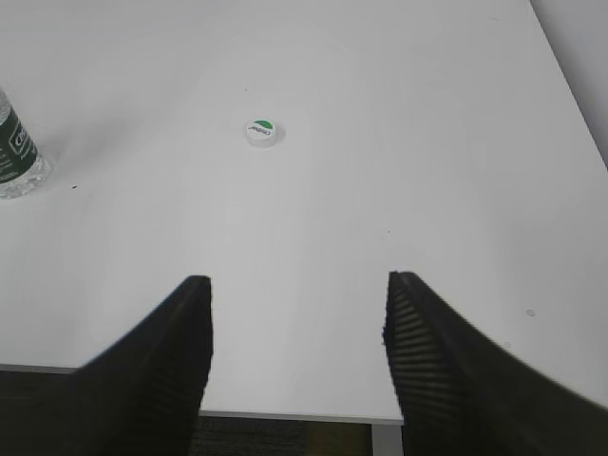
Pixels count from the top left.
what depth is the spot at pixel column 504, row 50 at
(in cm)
approximately 58.3cm
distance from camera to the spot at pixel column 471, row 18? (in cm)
approximately 62.2cm
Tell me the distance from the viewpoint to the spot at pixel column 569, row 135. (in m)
approximately 0.502m
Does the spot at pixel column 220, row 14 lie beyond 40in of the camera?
no
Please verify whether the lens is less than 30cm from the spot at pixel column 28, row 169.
no
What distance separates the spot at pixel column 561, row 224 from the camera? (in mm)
approximately 432mm
